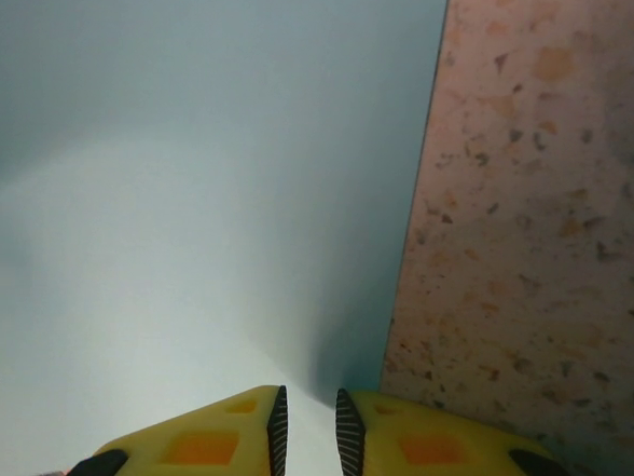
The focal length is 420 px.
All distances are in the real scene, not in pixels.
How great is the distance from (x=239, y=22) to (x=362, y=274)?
0.169 ft

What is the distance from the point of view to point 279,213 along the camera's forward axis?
0.09m

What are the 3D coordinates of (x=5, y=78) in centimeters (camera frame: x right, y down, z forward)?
(-10.7, -5.5, 14.4)

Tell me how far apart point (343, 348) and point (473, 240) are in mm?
37

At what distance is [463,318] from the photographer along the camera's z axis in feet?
0.23

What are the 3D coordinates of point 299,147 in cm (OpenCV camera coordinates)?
(-0.3, -1.7, 7.8)

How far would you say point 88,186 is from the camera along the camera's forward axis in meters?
0.13

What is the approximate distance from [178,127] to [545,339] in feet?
0.28

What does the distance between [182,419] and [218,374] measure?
4.8cm

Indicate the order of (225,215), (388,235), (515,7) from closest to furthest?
(515,7) → (388,235) → (225,215)

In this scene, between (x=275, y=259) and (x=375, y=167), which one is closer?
(x=375, y=167)

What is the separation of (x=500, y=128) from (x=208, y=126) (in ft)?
0.20

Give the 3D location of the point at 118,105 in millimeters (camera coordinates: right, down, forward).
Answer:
(-52, -35, 109)

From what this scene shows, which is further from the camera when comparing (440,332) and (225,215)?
(225,215)

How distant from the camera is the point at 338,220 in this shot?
0.255 ft

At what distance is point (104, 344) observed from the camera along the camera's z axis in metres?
0.16

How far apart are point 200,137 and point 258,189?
19mm

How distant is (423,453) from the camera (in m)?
0.07

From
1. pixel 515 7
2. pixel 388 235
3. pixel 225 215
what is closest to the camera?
pixel 515 7

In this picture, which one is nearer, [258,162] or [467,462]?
[467,462]

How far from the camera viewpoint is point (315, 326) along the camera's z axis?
90mm

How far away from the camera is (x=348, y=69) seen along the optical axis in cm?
6.8

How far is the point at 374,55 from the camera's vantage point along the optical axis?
6.4cm
